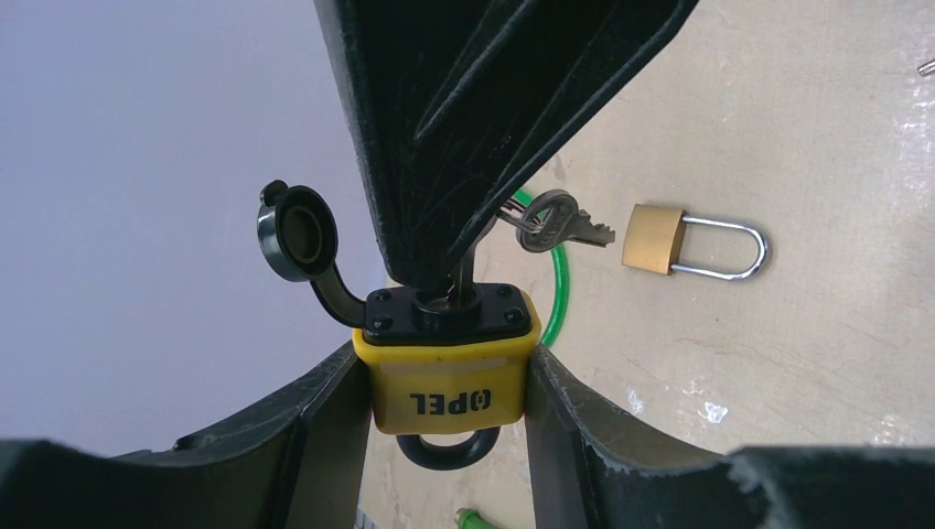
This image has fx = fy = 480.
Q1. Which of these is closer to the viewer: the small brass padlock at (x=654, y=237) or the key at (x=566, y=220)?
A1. the key

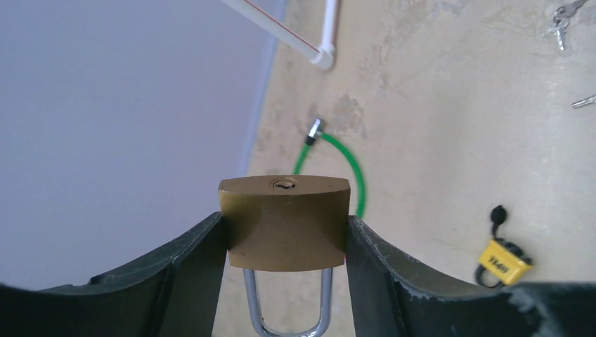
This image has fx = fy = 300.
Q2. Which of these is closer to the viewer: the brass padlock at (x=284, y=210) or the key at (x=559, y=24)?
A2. the brass padlock

